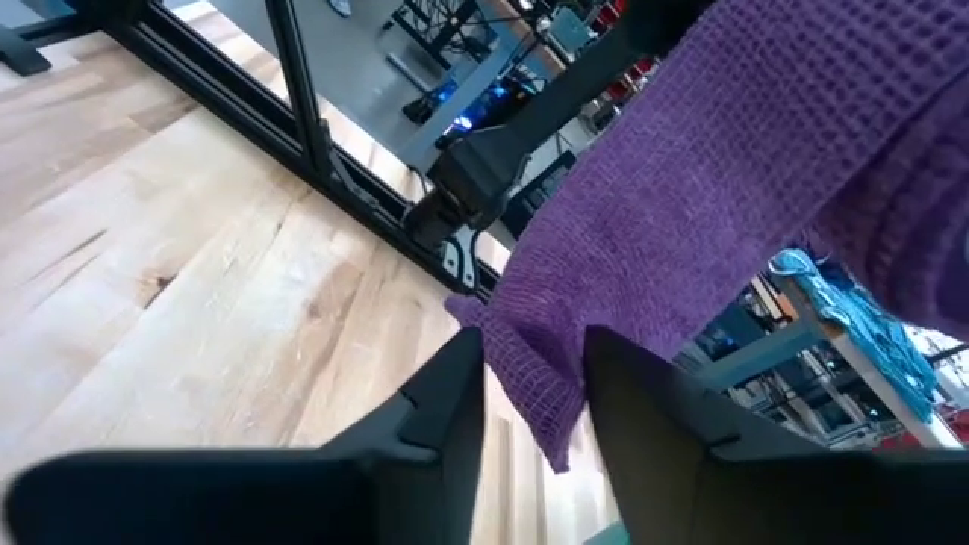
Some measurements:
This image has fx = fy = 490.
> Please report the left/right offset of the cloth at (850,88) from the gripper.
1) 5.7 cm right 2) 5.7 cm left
1) 5.7 cm right
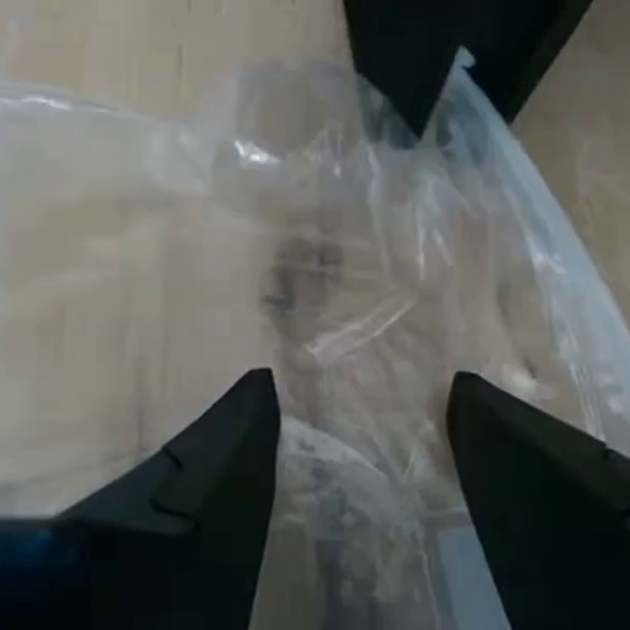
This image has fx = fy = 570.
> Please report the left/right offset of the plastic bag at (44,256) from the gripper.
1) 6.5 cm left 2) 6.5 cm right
1) 6.5 cm left
